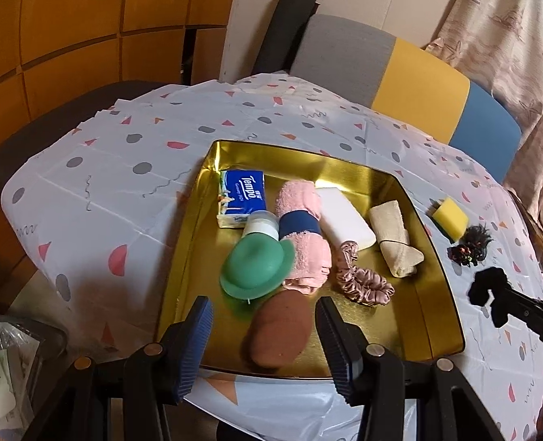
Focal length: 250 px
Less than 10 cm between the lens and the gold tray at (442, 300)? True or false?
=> false
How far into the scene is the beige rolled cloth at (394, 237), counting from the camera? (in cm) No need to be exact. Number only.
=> 29
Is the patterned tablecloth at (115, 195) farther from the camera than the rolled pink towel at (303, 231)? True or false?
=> true
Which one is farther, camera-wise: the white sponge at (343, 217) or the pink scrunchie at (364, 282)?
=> white sponge
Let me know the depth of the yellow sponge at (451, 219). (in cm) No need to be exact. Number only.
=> 36
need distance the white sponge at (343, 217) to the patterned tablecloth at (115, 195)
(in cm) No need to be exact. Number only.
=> 29
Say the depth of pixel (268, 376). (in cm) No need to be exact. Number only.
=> 14
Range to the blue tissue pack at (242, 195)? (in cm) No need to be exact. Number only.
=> 27
